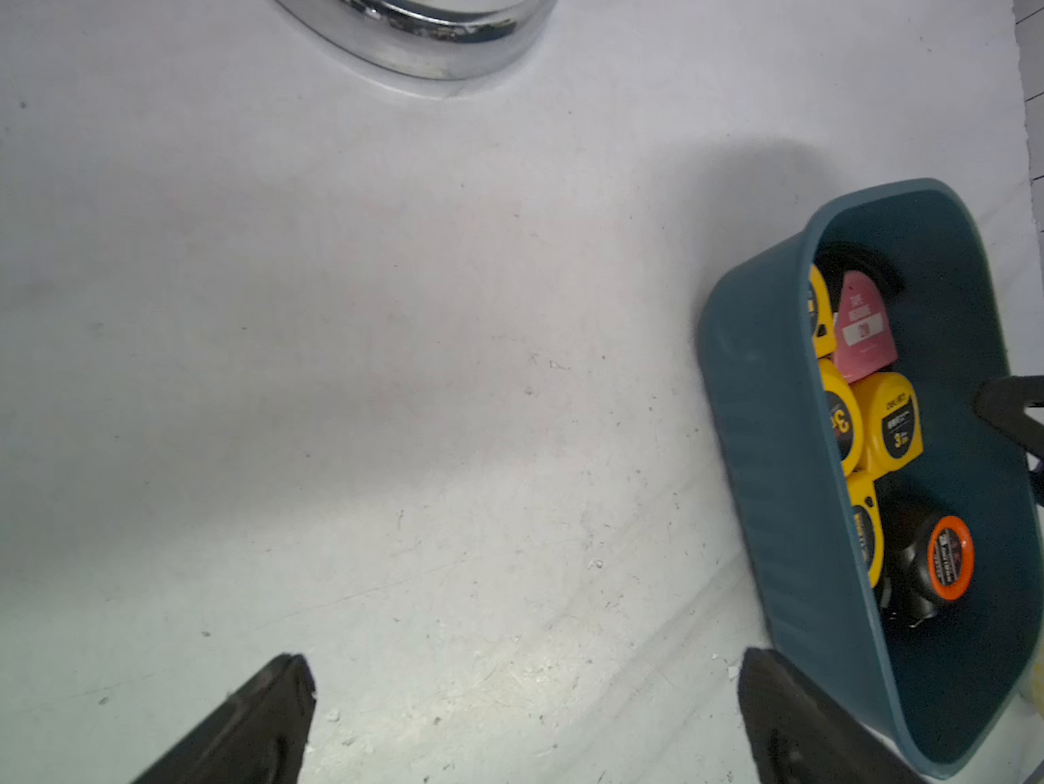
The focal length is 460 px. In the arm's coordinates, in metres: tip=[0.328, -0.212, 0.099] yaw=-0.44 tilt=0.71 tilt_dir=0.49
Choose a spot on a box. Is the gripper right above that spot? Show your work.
Box: pixel (755, 424)
Spot straight below the gripper: (405, 573)
Offset right in the image ≈ 0.144 m
Offset up in the image ≈ 0.053 m
Image right, in the arm's axes = (cos(yaw), sin(yaw)) = (cos(-0.44), sin(-0.44)) = (0.905, -0.426)
Image up, in the arm's axes = (-sin(yaw), cos(yaw)) = (0.426, 0.905)
Move = offset right · image right + offset up · image up = 0.144 · (0.905, -0.426) + 0.053 · (0.426, 0.905) = (0.153, -0.013) m
Goal = tip + move = (0.328, -0.212) + (0.153, -0.013) = (0.481, -0.225) m
Length of the move = √(0.153² + (-0.013)²) = 0.154 m
Lined up (within 0.02 m)? 0.154 ≥ 0.02, so no
